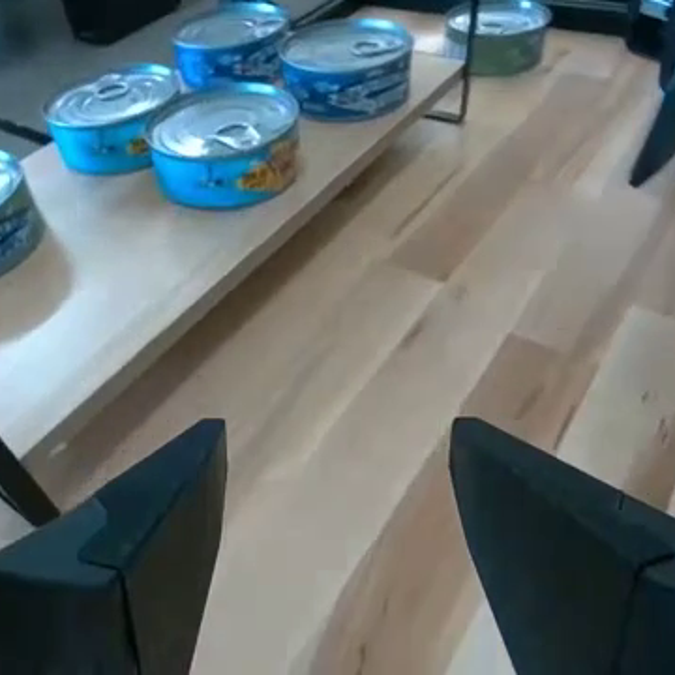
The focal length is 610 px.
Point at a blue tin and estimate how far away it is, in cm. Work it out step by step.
Pixel: (96, 115)
Opposite edges: (54, 144), (159, 109)
Size in pixels = √((159 - 54)² + (144 - 109)²) = 111 px
Actual size ≈ 6.7 cm
Distance = focal length · actual size / size in pixels = 610 · 6.7 / 111 = 36.8 cm
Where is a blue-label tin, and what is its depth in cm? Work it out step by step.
Pixel: (347, 57)
Opposite edges: (282, 69), (409, 69)
Size in pixels = 409 - 282 = 127 px
Actual size ≈ 7.9 cm
Distance = focal length · actual size / size in pixels = 610 · 7.9 / 127 = 37.9 cm
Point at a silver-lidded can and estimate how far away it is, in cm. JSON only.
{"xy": [501, 44], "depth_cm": 49.0}
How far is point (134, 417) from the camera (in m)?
0.29
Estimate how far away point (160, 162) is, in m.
0.32
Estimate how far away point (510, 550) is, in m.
0.08
